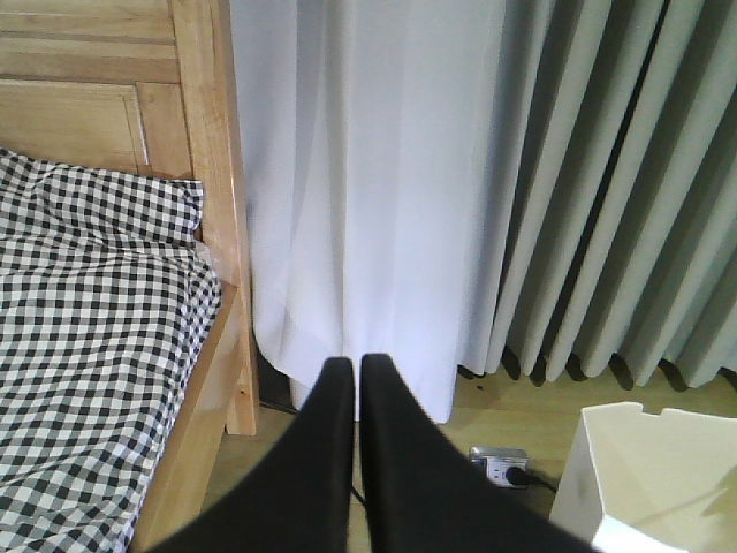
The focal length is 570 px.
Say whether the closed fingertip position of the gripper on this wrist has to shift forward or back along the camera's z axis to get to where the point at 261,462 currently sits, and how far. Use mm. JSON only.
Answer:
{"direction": "back", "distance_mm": 42}

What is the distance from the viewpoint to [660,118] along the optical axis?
1061mm

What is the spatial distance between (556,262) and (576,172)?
0.630 feet

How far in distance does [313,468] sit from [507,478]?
1176 millimetres

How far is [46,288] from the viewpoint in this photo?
705mm

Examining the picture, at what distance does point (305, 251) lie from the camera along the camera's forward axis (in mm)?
1020

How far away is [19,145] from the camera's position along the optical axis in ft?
2.817

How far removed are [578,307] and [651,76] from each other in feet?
1.601

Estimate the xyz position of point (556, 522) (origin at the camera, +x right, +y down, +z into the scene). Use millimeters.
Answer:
(275, 370, 789)

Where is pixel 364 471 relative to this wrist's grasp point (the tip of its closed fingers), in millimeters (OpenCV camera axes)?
(1, 9, -18)

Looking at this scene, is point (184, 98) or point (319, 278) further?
point (319, 278)

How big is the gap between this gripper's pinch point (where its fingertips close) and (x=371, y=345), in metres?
0.973

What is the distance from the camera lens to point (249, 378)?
3.633 ft

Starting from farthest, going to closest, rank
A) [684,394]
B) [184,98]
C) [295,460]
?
[684,394]
[184,98]
[295,460]

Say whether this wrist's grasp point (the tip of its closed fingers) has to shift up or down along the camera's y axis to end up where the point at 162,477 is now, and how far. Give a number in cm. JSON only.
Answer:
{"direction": "down", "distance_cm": 22.7}

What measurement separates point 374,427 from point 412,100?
859 millimetres

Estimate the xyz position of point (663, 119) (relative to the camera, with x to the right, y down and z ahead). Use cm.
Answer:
(56.3, -24.4, 105.2)

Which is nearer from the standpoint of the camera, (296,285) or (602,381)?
(296,285)

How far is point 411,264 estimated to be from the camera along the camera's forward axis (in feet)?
3.371

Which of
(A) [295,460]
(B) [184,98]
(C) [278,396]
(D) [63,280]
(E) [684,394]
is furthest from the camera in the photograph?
(E) [684,394]

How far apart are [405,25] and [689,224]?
0.721 m

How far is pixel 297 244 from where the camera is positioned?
1.021 meters

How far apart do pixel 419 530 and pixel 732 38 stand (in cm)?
110.5

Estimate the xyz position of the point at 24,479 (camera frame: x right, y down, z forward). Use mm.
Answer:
(-293, 201, 508)

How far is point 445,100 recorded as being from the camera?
0.895 meters

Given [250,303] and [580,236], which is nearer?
[250,303]

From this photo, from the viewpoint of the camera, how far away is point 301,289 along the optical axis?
104.1 centimetres
